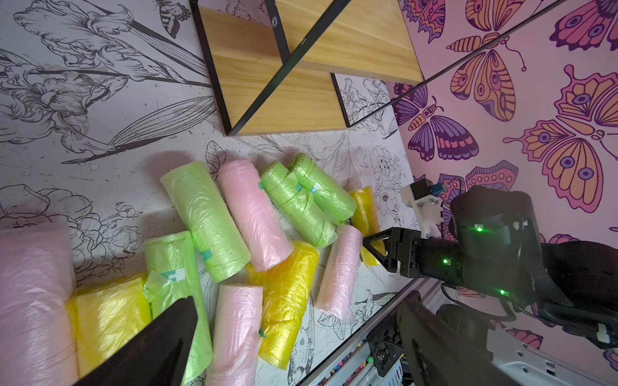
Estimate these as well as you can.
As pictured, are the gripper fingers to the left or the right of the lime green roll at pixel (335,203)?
Left
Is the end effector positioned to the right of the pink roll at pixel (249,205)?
Yes
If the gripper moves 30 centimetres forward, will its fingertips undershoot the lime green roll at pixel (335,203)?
No
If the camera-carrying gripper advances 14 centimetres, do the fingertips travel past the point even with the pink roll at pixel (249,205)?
No
